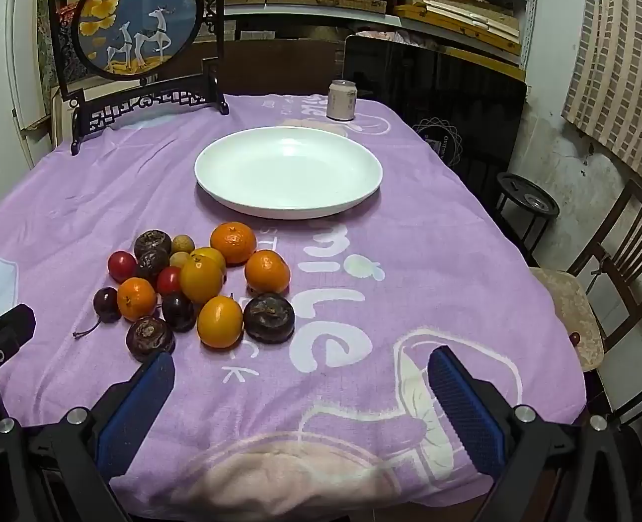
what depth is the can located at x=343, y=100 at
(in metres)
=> 0.612
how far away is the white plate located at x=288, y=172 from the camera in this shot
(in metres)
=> 0.428
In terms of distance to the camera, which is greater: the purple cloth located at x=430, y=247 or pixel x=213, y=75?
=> pixel x=213, y=75
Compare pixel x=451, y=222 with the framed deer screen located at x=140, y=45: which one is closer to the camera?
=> pixel x=451, y=222
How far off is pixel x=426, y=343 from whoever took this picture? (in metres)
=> 0.242
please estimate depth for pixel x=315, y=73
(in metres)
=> 1.178
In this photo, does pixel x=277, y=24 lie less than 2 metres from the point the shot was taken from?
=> Yes
